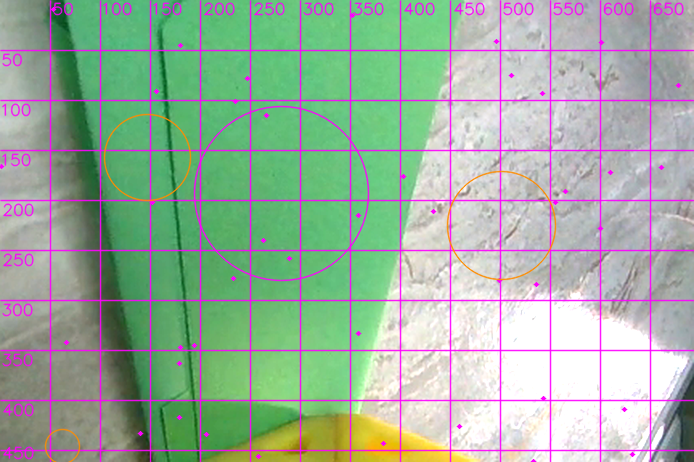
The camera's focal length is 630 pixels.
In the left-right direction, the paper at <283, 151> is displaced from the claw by 0.6 cm left.
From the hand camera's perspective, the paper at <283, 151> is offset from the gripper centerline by 4.7 cm up.
